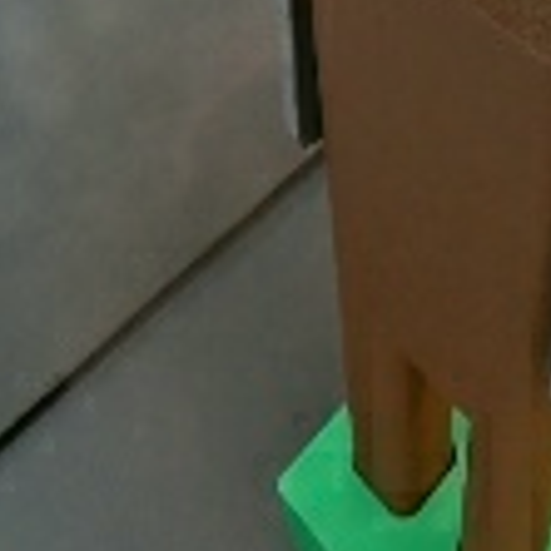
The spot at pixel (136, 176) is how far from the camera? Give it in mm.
Looks like 342 mm.
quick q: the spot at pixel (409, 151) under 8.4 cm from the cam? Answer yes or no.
no
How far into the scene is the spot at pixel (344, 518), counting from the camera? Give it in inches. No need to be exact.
Looks like 9 in.
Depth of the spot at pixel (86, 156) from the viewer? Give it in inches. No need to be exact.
Approximately 13 in.
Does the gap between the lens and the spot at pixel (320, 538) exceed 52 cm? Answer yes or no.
no
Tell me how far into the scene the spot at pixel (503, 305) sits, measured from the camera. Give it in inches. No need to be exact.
Depth: 6 in.
